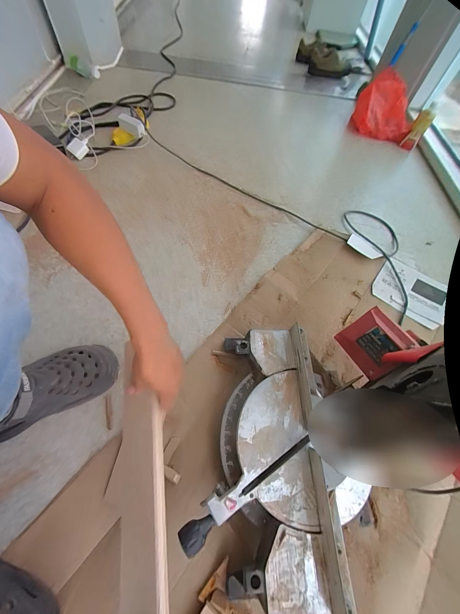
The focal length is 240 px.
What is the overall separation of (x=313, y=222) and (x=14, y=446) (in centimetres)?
96.8

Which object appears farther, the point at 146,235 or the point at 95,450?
the point at 146,235

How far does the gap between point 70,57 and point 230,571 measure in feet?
6.286

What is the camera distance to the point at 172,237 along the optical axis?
2.535 feet

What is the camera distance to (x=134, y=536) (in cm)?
41.9

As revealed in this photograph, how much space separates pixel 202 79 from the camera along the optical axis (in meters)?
1.309

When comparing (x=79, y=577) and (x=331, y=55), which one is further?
(x=331, y=55)

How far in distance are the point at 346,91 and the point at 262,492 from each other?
181.3 centimetres

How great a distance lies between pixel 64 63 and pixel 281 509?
6.216ft

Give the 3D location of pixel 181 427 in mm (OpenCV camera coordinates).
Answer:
(-103, 254, 517)

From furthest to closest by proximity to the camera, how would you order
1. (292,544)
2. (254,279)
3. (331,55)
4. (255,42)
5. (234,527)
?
(255,42) → (331,55) → (254,279) → (234,527) → (292,544)

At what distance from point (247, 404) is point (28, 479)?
0.432 meters

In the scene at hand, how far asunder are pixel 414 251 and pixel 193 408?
0.832 m

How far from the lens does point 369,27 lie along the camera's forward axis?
5.226 feet

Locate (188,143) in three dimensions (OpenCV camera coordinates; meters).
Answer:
(-0.190, -0.757, 1.131)

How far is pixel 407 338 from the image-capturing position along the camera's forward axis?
1.442ft

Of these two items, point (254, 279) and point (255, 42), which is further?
point (255, 42)

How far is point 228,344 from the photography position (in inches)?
23.71

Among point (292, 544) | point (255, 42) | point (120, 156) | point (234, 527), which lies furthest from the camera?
point (255, 42)

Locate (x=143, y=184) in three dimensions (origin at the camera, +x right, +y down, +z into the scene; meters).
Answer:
(-0.309, -0.437, 0.875)

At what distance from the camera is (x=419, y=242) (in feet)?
2.673

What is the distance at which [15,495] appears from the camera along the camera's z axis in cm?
44.6

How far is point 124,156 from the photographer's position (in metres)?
0.948
